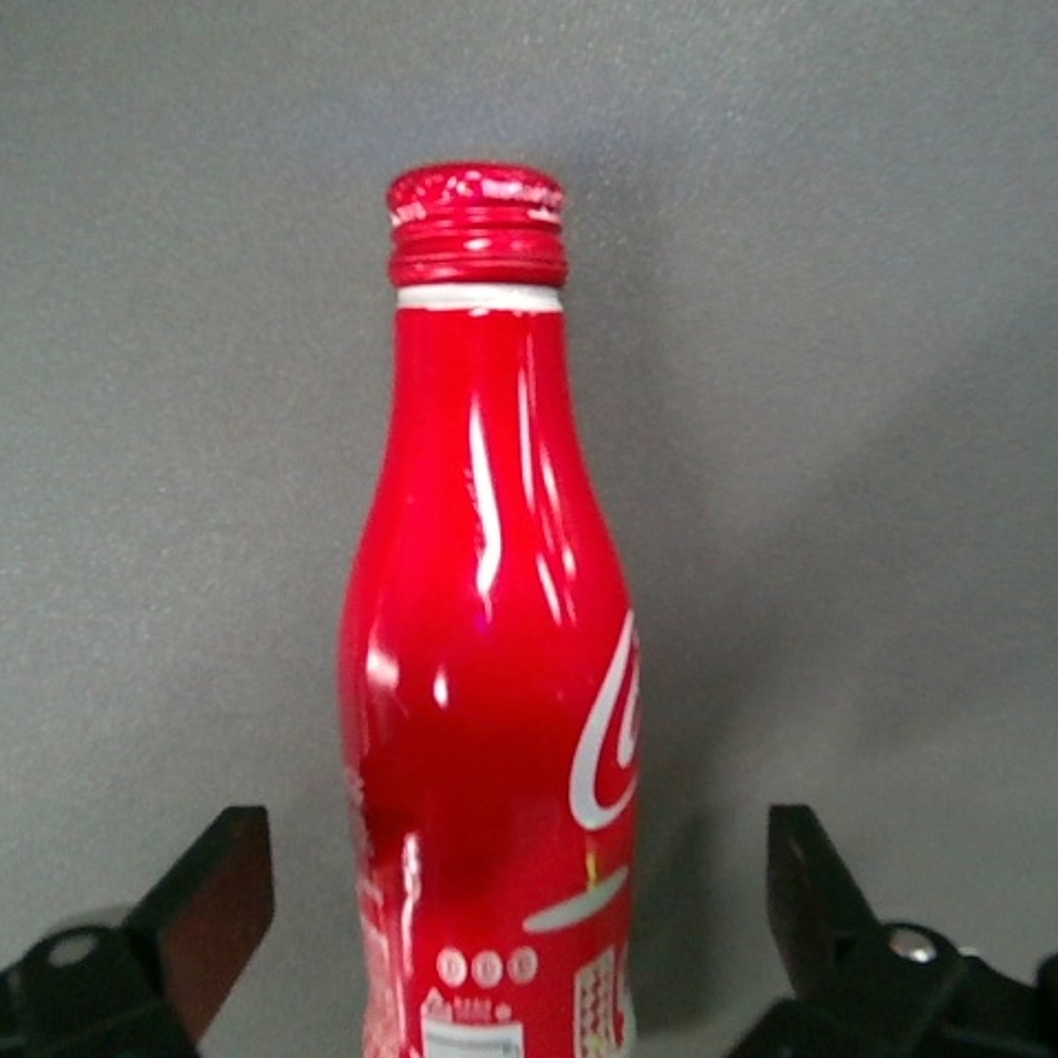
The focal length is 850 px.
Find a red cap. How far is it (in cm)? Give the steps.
Pixel: (477, 221)
Edges: (391, 225), (563, 225)
Apparent size = 563 - 391 = 172 px
Actual size ≈ 2.7 cm
Distance from the camera = focal length * actual size / apparent size = 850 * 2.7 / 172 = 13.3 cm
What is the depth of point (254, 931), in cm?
13.3
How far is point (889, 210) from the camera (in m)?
0.161
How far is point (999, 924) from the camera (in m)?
0.183
